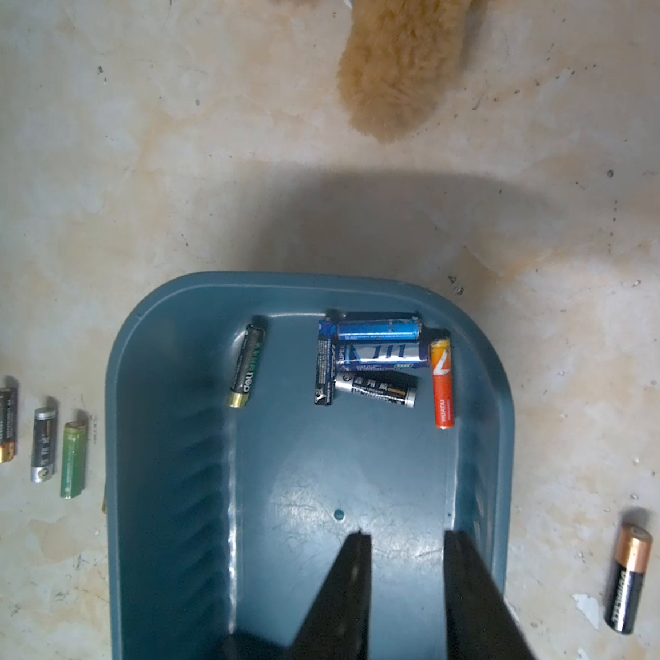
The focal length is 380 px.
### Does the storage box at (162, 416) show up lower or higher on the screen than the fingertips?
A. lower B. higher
B.

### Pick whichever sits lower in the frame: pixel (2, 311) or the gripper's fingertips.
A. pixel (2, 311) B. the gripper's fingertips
B.

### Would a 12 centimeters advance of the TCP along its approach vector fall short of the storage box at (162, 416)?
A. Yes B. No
B.

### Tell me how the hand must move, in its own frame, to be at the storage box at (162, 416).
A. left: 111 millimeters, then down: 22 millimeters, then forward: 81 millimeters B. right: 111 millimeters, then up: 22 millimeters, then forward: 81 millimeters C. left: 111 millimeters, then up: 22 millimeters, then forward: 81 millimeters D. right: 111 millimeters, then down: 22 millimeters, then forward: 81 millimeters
A.

